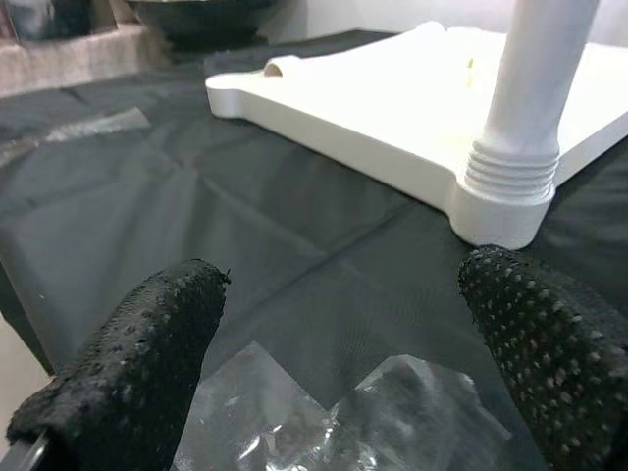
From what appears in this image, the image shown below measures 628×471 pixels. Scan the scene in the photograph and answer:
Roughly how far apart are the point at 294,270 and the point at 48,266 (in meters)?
0.138

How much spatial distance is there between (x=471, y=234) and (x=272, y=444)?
156 mm

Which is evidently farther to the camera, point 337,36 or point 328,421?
point 337,36

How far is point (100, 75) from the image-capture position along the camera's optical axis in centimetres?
100.3

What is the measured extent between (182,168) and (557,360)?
296 mm

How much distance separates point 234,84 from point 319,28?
27.49 inches

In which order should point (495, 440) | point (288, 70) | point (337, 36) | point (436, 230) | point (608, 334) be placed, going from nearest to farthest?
point (608, 334), point (495, 440), point (436, 230), point (288, 70), point (337, 36)

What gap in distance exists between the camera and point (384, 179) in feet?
0.960

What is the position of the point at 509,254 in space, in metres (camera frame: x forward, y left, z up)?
(0.089, -0.043, -0.005)

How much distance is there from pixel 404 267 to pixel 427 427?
0.087m

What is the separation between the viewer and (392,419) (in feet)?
0.457

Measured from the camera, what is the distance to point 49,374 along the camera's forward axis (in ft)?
0.546

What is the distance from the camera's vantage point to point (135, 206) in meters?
0.266

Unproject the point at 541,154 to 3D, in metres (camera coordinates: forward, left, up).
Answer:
(0.201, -0.112, 0.038)

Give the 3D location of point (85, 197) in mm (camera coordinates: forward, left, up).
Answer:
(277, 164, 23)

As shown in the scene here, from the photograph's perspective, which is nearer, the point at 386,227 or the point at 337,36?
the point at 386,227

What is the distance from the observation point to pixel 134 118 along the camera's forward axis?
16.27 inches

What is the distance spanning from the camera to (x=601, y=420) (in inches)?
2.31

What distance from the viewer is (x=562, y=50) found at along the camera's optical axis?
0.585ft

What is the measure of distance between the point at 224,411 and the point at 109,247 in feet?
0.438

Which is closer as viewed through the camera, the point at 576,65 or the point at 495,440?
the point at 495,440

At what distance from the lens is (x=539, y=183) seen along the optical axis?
0.677 feet

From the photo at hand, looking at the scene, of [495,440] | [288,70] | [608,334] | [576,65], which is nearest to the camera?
[608,334]
